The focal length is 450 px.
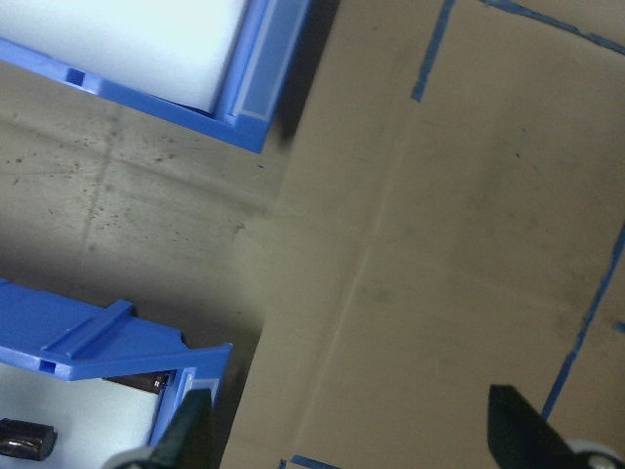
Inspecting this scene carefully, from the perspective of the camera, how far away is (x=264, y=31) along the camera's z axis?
34.5 cm

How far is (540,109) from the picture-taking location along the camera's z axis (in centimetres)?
41.9

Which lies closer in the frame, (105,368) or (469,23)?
(105,368)

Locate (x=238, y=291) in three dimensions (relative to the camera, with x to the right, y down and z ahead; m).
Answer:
(-0.075, 0.056, 0.435)

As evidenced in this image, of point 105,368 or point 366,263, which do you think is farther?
point 366,263

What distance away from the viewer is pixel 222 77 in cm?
38.6

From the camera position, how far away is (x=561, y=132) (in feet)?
1.387

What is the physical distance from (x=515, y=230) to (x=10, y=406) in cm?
50.2

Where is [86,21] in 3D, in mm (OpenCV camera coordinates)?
(-195, -179, 381)

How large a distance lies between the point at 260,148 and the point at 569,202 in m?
0.299

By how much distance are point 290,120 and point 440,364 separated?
28.0 centimetres

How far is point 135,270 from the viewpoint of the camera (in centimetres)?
42.9

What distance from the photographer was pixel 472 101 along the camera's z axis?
0.416 metres

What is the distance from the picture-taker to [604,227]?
0.437 m

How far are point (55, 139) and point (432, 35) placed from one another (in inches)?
13.94

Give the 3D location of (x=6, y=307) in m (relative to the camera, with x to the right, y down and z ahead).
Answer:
(-0.250, 0.059, 0.363)

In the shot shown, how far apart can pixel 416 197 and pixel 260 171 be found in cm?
14.9

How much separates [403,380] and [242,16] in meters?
0.371

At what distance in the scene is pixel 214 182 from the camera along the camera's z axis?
0.420m

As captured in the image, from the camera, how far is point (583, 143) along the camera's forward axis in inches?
16.73

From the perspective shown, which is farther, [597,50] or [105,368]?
[597,50]
